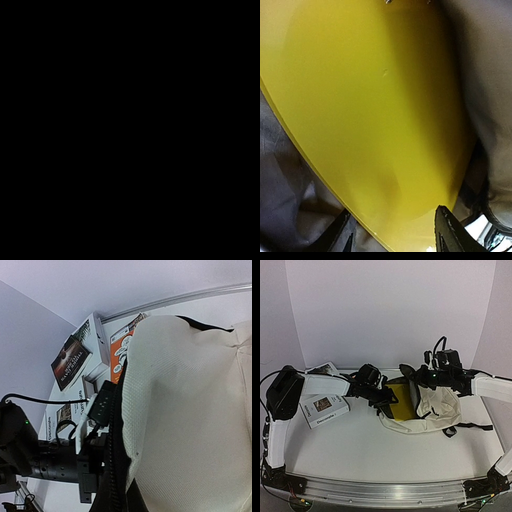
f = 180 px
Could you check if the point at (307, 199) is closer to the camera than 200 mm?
Yes

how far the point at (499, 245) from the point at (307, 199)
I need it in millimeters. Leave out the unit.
565

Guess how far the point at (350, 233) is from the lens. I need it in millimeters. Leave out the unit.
94

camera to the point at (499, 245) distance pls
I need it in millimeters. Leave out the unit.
377

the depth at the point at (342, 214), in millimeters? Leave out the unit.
86

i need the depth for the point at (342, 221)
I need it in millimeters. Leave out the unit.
82

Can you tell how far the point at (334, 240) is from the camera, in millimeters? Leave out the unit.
67

